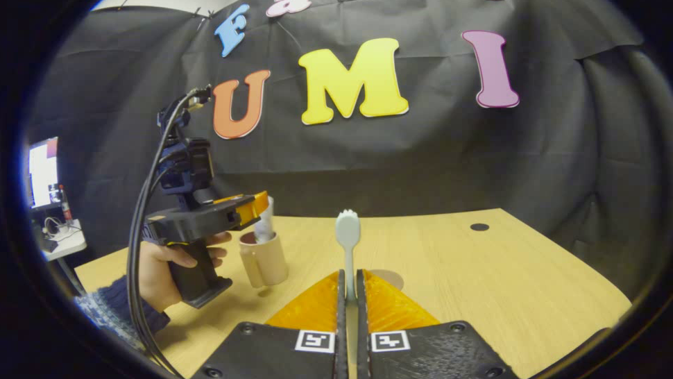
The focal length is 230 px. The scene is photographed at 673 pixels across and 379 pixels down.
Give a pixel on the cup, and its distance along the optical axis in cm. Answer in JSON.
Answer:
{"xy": [262, 261], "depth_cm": 32.9}

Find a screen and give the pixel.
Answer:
[42,171]

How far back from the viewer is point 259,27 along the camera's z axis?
0.747m

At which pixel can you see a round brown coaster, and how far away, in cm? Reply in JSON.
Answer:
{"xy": [393, 278], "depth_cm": 34.6}

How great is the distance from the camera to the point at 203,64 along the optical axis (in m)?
0.864

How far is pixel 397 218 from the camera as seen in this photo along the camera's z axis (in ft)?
2.167

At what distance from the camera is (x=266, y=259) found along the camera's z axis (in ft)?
1.090

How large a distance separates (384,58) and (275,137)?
491 mm

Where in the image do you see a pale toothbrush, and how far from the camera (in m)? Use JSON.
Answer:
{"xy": [347, 231], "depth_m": 0.136}

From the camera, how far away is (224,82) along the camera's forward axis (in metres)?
0.837

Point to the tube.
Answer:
(265, 224)

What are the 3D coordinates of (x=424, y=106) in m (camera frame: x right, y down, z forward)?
(0.258, -0.276, 0.577)

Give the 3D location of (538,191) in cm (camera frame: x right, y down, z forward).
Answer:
(65.8, 2.3, 50.3)

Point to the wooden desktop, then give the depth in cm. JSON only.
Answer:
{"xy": [497, 280], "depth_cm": 26.8}

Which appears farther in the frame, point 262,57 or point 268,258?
point 262,57

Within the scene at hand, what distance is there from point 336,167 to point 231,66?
780 millimetres

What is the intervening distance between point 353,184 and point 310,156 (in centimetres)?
18.0

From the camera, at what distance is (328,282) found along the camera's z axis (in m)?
0.127

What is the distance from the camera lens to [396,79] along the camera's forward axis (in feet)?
1.946

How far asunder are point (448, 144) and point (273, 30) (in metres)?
0.924

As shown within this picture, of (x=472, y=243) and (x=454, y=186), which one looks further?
(x=454, y=186)

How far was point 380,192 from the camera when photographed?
69.3cm

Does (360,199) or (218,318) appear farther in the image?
(360,199)
